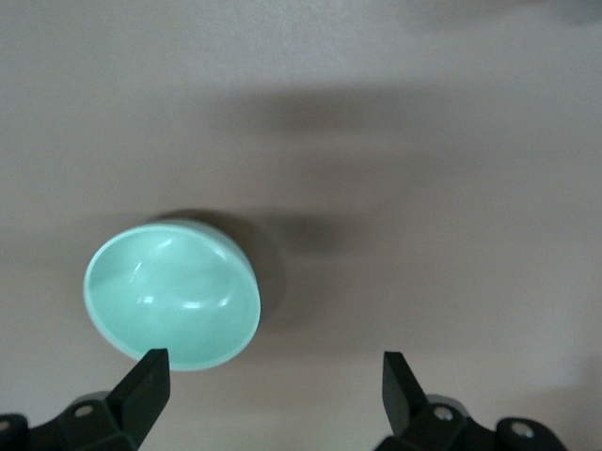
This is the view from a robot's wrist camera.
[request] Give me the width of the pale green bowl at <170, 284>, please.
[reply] roughly 136 mm
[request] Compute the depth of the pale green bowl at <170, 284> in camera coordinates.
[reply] Roughly 333 mm from the viewpoint.
